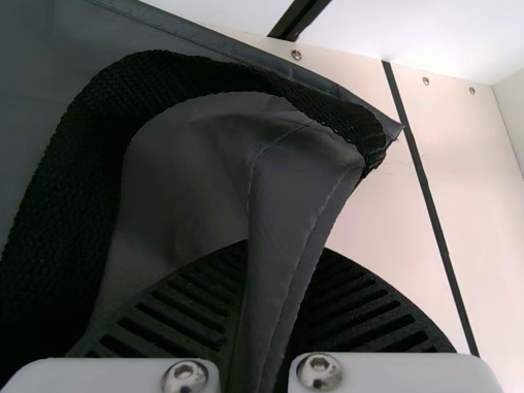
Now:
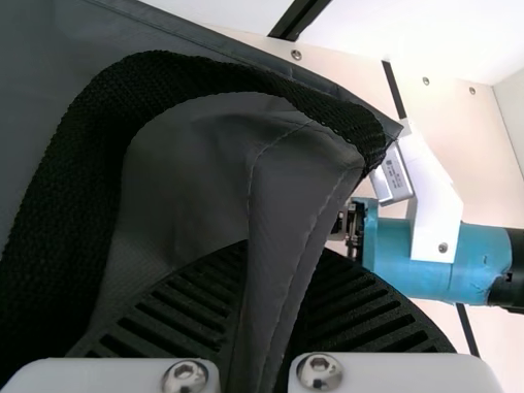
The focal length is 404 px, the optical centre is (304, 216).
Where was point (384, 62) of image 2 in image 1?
[384, 62]
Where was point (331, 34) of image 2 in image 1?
[331, 34]
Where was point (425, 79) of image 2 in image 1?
[425, 79]
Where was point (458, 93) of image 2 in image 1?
[458, 93]
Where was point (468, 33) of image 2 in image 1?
[468, 33]
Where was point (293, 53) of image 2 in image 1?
[293, 52]
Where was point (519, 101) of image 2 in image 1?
[519, 101]
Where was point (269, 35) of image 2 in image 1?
[269, 35]
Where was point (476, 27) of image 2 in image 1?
[475, 27]
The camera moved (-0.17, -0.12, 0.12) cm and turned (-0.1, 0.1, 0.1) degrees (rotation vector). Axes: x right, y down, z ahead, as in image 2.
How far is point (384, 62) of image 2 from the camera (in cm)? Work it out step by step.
In image 1: (384, 62)
Lens distortion: small
With the camera's turn undone = (384, 62) rotated by (0.1, -0.1, -0.1) degrees = (383, 61)
Shift in x = 383 − 384 = -1 px, too small to triangulate
Depth by eye ≈ 57.2 cm
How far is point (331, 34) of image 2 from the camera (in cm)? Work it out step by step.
In image 1: (331, 34)
Lens distortion: small
With the camera's turn undone = (331, 34) rotated by (0.1, -0.1, -0.1) degrees = (330, 33)
Shift in x = 330 − 331 = -1 px, too small to triangulate
Depth by eye ≈ 48.6 cm
